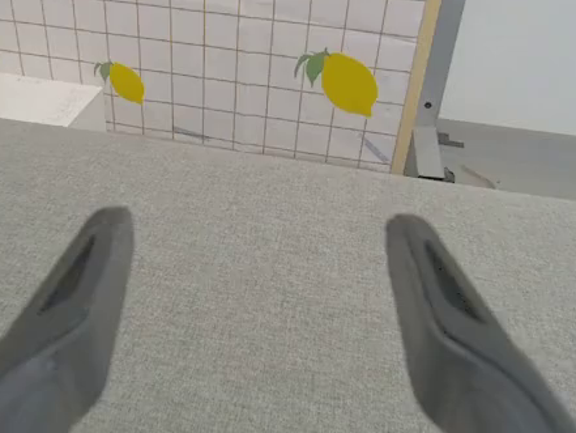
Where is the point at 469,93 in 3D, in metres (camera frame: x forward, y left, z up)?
(1.086, -0.300, 0.204)

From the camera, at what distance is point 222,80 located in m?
0.929

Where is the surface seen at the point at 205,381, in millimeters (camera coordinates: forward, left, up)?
(269, 34, -68)

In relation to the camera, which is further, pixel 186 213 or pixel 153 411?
pixel 186 213

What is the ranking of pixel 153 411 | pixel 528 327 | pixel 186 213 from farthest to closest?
pixel 186 213
pixel 528 327
pixel 153 411

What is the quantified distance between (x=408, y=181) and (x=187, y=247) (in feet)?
0.545

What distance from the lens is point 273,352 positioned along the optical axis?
284 mm

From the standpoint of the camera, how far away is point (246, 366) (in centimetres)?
27.7

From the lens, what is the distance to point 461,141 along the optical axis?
1139 mm

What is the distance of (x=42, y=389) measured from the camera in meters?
0.073

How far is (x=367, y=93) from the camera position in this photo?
907 millimetres

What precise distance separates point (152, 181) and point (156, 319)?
0.400 feet

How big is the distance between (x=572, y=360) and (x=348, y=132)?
66.7 cm

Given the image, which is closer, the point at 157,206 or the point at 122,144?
the point at 157,206

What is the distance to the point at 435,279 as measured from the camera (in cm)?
9.5

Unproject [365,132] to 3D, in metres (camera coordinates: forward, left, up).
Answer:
(0.944, -0.111, 0.121)

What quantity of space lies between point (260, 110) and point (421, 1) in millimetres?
273

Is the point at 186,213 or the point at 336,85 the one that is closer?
the point at 186,213

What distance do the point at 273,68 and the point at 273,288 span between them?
2.094 feet

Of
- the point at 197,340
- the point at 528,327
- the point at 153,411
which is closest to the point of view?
the point at 153,411

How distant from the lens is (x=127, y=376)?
0.265 meters

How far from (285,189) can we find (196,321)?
0.436 feet

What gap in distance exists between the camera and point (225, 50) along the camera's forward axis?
90.0cm
